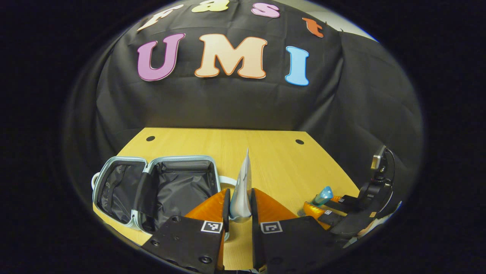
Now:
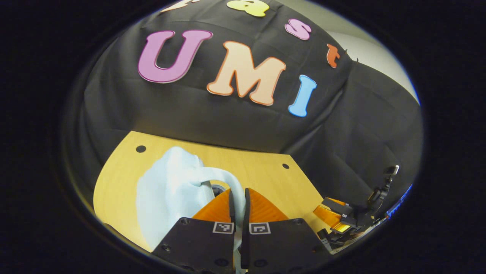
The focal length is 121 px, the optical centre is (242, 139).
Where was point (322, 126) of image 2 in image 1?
[333, 96]
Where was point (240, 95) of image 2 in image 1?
[228, 73]
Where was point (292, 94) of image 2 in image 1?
[285, 65]
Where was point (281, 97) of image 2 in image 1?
[273, 70]
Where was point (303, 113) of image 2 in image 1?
[305, 82]
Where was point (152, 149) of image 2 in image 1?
[160, 137]
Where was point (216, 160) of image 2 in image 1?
[219, 140]
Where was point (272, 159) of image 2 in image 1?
[283, 136]
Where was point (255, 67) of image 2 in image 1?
[234, 48]
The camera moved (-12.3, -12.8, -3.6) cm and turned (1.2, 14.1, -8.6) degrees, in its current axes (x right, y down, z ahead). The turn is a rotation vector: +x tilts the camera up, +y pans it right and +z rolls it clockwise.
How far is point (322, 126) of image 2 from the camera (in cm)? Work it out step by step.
Same point in image 1: (333, 96)
Lens distortion: too large to triangulate
Depth by eye ≈ 80.7 cm
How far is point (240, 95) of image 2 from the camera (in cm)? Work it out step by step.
Same point in image 1: (228, 73)
Lens distortion: too large to triangulate
Depth by eye ≈ 51.7 cm
